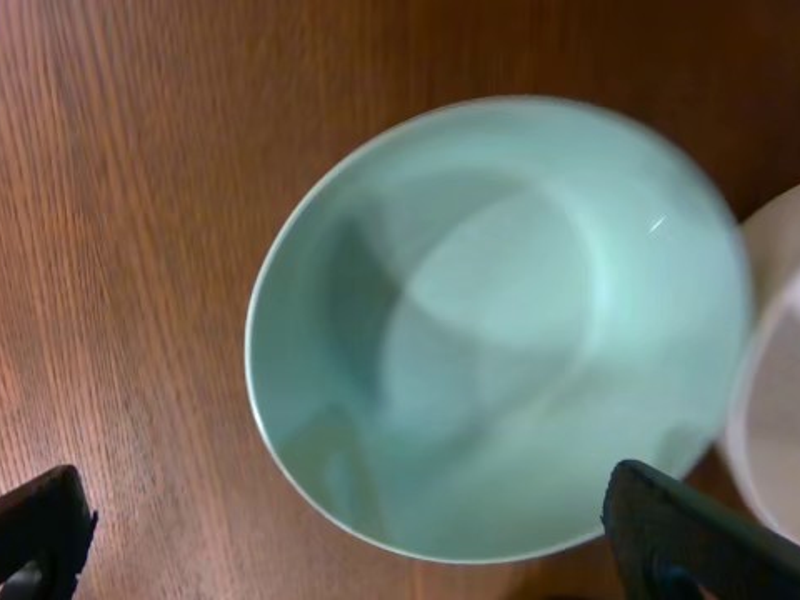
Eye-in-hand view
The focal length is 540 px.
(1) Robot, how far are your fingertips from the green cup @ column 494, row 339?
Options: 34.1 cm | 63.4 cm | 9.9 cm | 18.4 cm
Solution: 9.9 cm
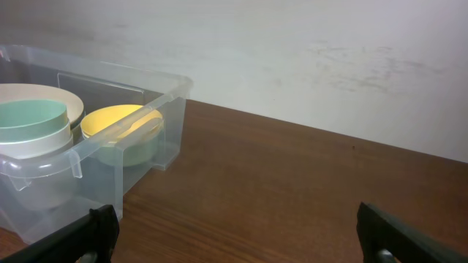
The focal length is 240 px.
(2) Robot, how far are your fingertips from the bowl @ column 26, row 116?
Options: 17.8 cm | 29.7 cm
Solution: 29.7 cm
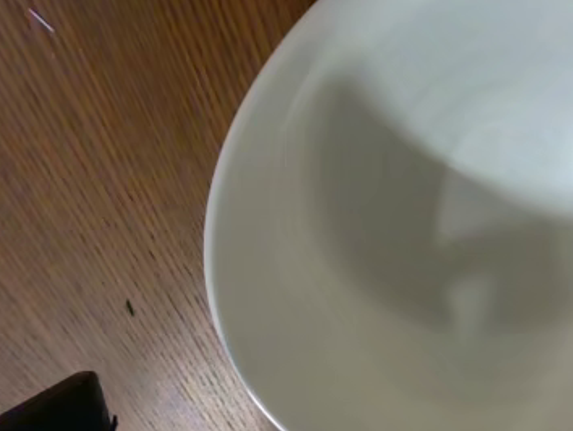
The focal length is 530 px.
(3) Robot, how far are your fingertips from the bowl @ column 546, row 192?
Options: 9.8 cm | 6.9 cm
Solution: 6.9 cm
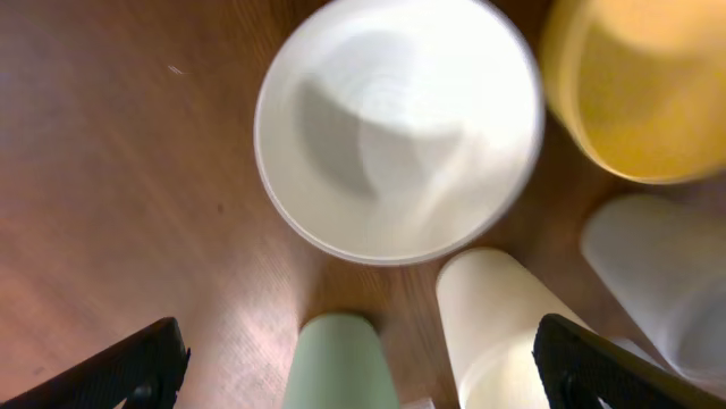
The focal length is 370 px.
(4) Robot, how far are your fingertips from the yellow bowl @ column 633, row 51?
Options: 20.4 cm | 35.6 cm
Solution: 20.4 cm
